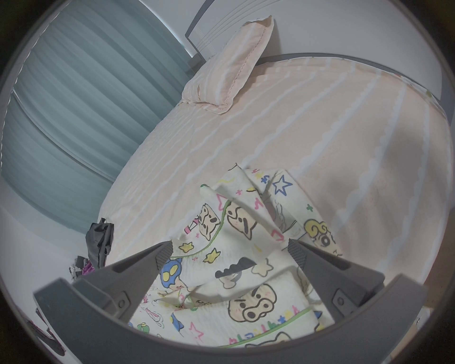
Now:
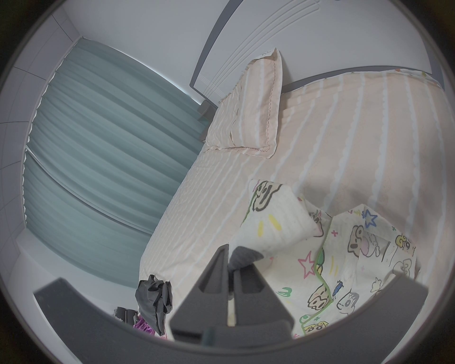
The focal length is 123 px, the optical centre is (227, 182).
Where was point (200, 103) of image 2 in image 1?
[192, 56]
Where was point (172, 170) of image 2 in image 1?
[145, 118]
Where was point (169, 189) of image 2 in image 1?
[137, 137]
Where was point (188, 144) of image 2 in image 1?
[167, 95]
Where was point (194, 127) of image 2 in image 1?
[179, 79]
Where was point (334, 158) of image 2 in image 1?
[274, 123]
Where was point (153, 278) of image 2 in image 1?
[104, 221]
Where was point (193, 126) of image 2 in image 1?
[178, 77]
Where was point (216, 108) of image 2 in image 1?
[204, 63]
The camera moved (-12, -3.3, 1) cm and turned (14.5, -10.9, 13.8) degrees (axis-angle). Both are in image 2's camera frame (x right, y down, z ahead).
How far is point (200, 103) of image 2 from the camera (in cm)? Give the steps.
Match in image 1: (192, 56)
Lens distortion: too large to triangulate
Depth ≈ 124.7 cm
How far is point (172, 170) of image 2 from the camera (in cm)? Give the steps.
Match in image 1: (145, 118)
Lens distortion: too large to triangulate
Depth ≈ 139.5 cm
